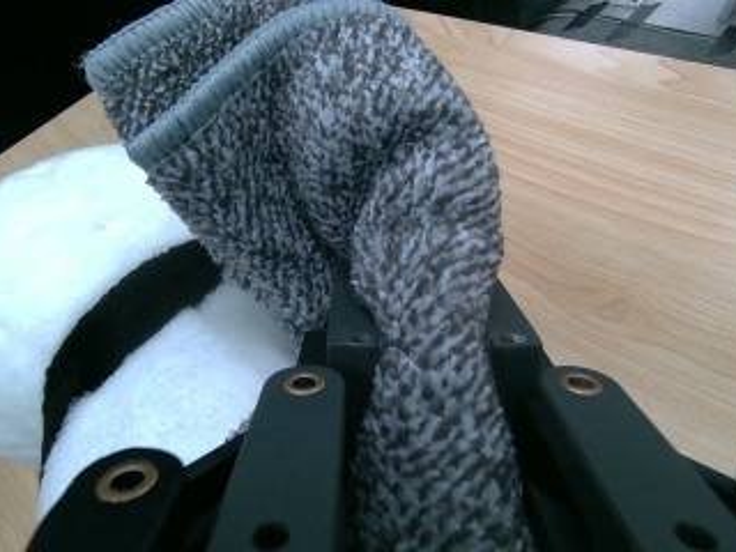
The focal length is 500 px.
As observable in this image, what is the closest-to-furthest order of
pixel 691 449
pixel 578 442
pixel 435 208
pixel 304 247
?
pixel 578 442
pixel 435 208
pixel 304 247
pixel 691 449

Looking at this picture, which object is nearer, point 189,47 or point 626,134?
point 189,47

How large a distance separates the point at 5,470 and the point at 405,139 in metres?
0.281

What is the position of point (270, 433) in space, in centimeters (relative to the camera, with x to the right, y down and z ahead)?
(-1.2, 2.0, 6.3)

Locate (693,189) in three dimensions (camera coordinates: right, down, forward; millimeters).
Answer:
(165, -44, 251)

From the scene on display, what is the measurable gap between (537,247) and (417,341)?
0.646 ft

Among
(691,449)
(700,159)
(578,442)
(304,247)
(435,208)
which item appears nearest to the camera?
(578,442)

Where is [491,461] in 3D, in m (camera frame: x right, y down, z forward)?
(0.017, 0.026, 0.069)

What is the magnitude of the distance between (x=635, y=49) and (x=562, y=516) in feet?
5.086

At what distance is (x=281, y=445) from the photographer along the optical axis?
6.0 cm

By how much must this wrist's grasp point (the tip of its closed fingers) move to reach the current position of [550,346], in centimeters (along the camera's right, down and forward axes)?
(7.1, 2.5, 10.8)

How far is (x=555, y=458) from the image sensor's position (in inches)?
2.63

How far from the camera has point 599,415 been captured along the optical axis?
0.066 m

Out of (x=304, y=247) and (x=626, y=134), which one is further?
(x=626, y=134)

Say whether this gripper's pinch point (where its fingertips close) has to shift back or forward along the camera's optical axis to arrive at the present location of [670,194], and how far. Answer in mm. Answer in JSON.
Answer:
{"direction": "forward", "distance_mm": 140}

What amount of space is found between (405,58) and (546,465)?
6.9 cm

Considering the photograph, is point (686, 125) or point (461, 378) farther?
point (686, 125)

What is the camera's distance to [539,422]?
7.2 cm

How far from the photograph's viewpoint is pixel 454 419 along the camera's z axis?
0.231 ft

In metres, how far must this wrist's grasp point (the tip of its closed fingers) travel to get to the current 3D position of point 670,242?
0.184

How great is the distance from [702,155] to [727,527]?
0.895 ft

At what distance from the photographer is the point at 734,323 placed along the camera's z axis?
206 millimetres

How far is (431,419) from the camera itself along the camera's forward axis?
0.071 m

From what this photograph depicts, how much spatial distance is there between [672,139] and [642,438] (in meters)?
0.269

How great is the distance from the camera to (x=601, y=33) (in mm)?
1379

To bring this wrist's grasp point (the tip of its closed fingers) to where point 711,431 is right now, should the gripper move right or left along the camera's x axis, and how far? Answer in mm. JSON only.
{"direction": "right", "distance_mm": 119}

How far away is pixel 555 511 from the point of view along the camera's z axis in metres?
0.065
